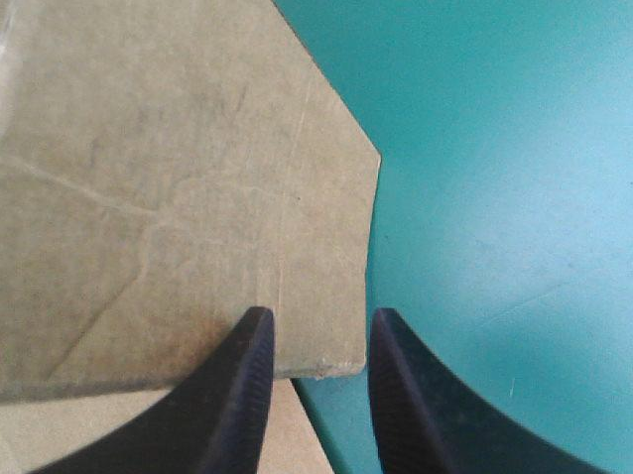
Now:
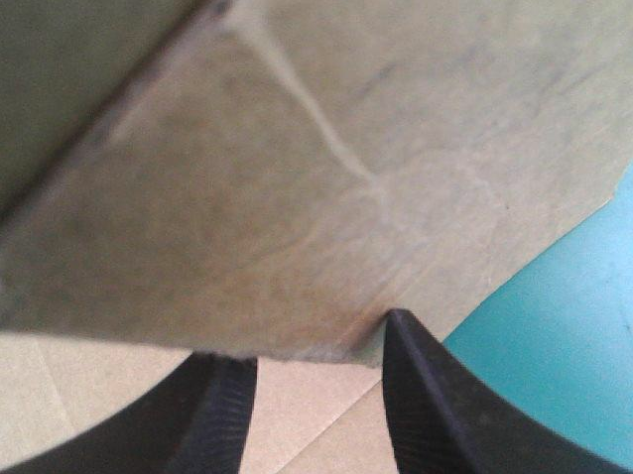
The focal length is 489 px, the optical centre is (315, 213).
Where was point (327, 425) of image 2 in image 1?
hidden
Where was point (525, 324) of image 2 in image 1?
hidden
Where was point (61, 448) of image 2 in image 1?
on the gripper
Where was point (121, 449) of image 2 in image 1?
on the gripper
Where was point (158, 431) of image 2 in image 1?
on the gripper
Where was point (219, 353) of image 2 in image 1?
on the gripper
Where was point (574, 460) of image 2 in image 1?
on the gripper
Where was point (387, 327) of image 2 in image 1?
on the gripper
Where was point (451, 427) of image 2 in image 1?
on the gripper
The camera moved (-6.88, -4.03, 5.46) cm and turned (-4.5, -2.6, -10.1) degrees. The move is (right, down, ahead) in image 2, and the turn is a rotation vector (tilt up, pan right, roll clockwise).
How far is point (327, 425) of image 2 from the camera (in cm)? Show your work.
Same point in image 1: hidden, so can't triangulate
Estimated depth ≈ 21.7 cm
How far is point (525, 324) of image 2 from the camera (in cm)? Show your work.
Same point in image 1: hidden, so can't triangulate
Estimated depth ≈ 19.0 cm
